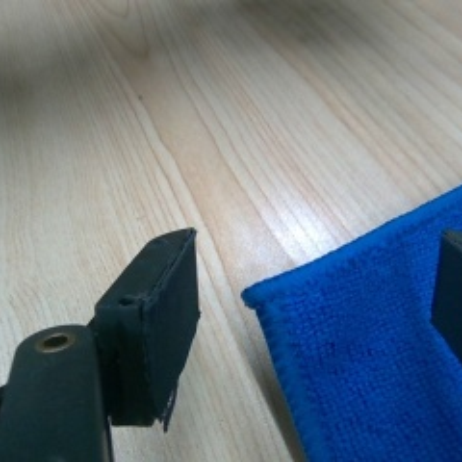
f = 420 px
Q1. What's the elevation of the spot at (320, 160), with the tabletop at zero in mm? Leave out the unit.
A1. 0

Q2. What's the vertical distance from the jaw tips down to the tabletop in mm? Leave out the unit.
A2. 25

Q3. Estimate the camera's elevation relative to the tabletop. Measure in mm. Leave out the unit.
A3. 124

